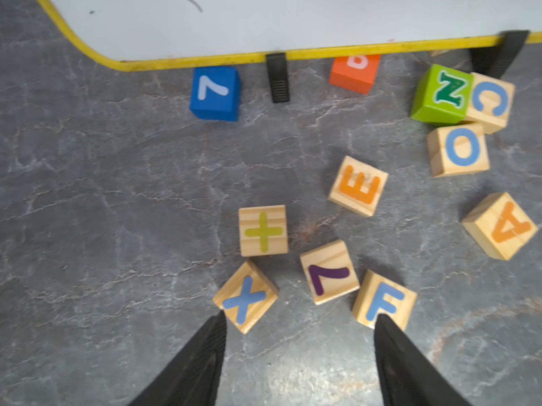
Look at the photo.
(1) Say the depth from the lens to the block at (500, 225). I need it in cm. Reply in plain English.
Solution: Along the camera's viewing axis, the block at (500, 225) is 13.2 centimetres out.
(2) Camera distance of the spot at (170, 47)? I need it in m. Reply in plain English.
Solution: From the lens, the spot at (170, 47) is about 0.151 metres away.
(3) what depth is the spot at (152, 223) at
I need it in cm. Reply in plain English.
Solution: In this image, the depth of the spot at (152, 223) is roughly 17.0 centimetres.
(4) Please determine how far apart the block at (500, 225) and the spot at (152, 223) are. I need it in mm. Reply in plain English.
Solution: The distance of the block at (500, 225) from the spot at (152, 223) is about 233 millimetres.
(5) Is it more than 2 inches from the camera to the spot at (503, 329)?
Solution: yes
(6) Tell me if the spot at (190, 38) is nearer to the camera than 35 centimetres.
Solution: yes
